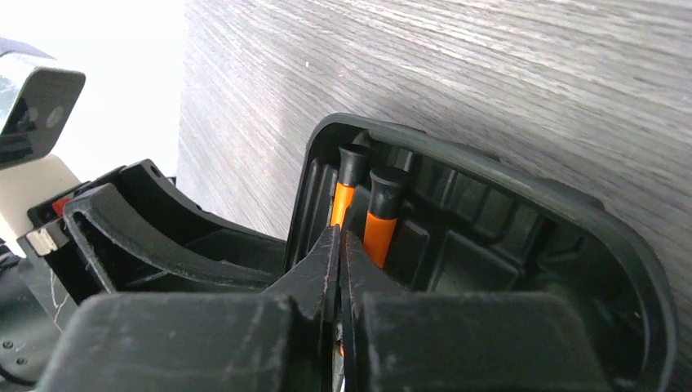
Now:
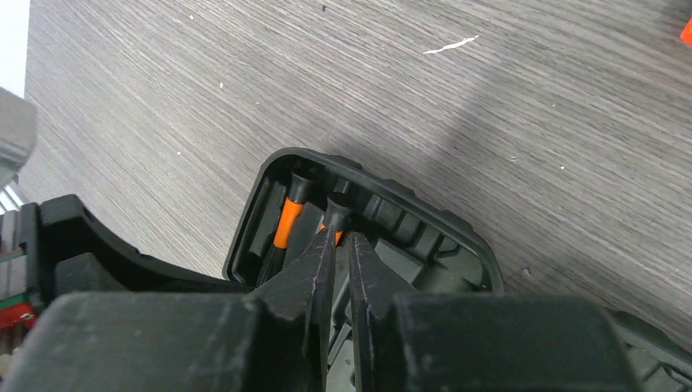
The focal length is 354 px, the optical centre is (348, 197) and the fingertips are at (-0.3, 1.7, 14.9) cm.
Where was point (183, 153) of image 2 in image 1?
[275, 148]
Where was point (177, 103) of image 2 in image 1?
[271, 94]
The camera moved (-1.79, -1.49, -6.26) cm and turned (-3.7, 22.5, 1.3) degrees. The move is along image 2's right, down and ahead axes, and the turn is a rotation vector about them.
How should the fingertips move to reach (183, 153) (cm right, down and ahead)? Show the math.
Match in image 1: (275, 148)
Lens distortion: small
Without the rotation = (275, 148) rotated by (3.7, -22.5, -1.3) degrees = (104, 117)
Shift in x = 104 - 183 = -79 px
Pixels from centre = 104 - 348 = -244 px
Depth = (focal length * move right - pixels from centre * move ahead) / shift = (354 * (-1.79) - (-244) * (-6.26)) / (-79) = (-633.66 - 1527.44) / (-79) = -2161.1 / (-79) = 27.4 cm
Right of the camera = (x - centre x) * depth / focal length = (183 - 348) * 27.4 / 354 = -12.8 cm
Down from the camera = (y - centre y) * depth / focal length = (153 - 197) * 27.4 / 354 = -3.4 cm
Offset = (right, down, depth) - fingertips = (-12.8, -3.4, 27.4) - (-0.3, 1.7, 14.9) = (-12.5, -5.1, 12.5) cm
If I closed now, would that point be between the fingertips? no
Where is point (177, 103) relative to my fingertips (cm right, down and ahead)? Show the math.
Match in image 1: (271, 94)
Lens distortion: small
Without the rotation = (271, 94) rotated by (3.7, -22.5, -1.3) degrees = (94, 50)
Shift in x = 94 - 177 = -83 px
Pixels from centre = 94 - 348 = -254 px
Depth = (focal length * move right - pixels from centre * move ahead) / shift = (354 * (-1.79) - (-254) * (-6.26)) / (-83) = (-633.66 - 1590.04) / (-83) = -2223.7 / (-83) = 26.8 cm
Right of the camera: about -13.0 cm
Down from the camera: about -7.2 cm
Offset = (right, down, depth) - fingertips = (-13.0, -7.2, 26.8) - (-0.3, 1.7, 14.9) = (-12.7, -8.9, 11.9) cm
If I closed now, would that point be between the fingertips? no
